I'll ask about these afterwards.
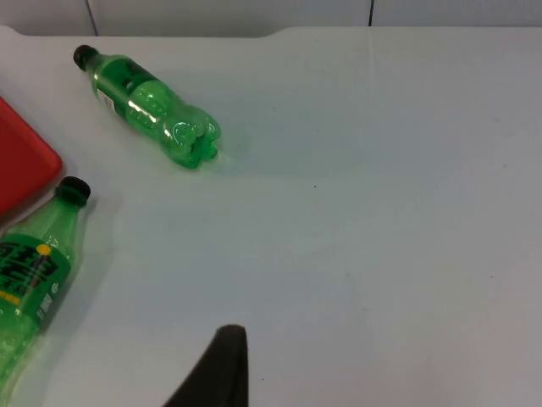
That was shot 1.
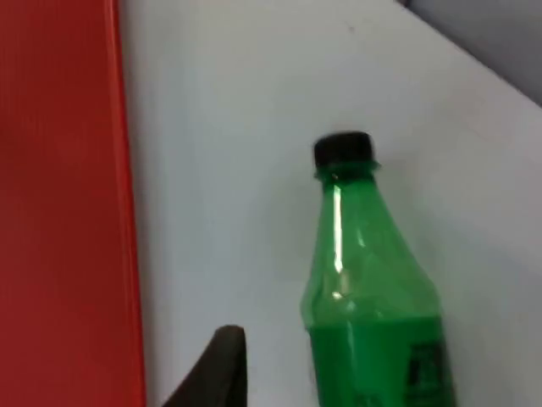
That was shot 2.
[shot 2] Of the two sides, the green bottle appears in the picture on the right.
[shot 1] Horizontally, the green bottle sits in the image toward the left.
